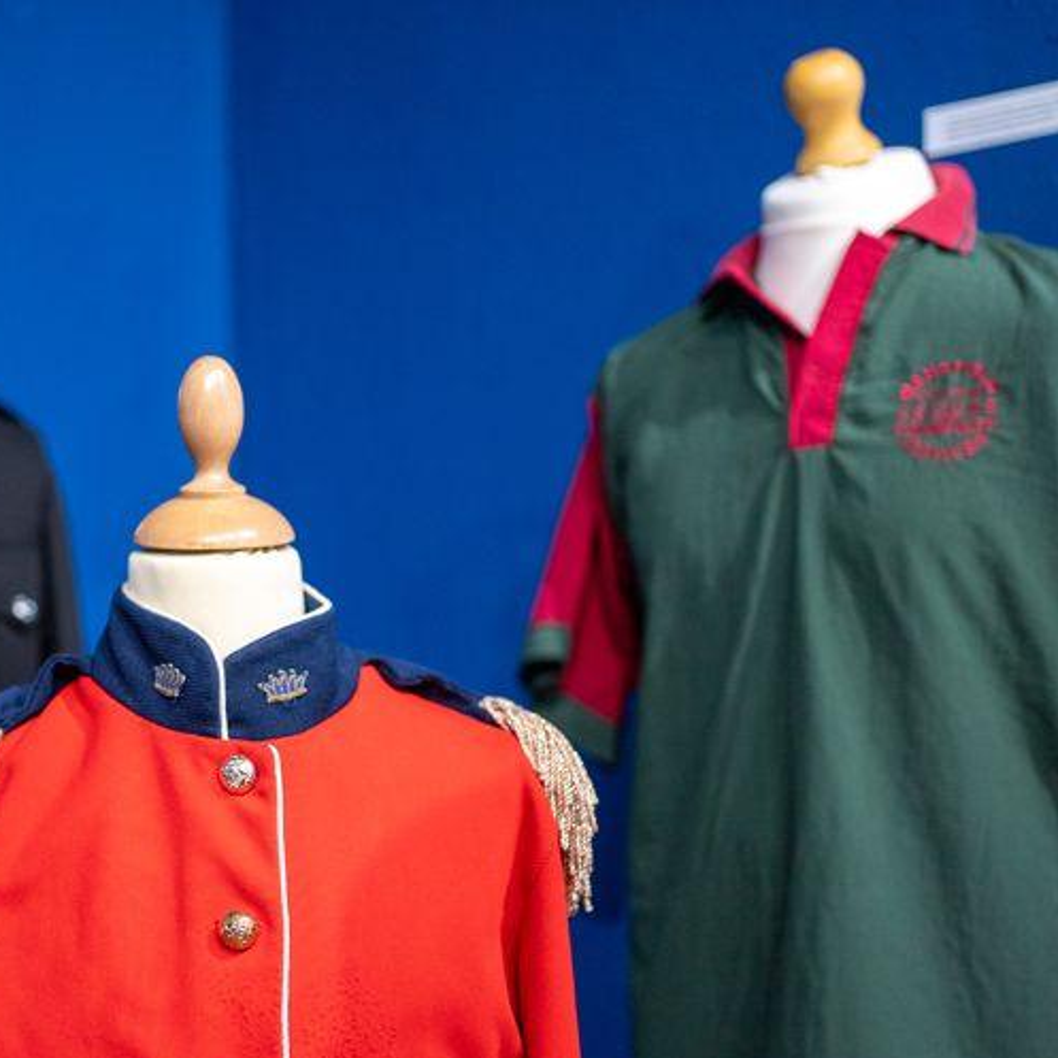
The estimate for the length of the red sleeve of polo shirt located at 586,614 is 0.3 m.
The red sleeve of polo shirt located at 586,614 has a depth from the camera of 2.0 m.
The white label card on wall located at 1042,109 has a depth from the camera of 2.0 m.
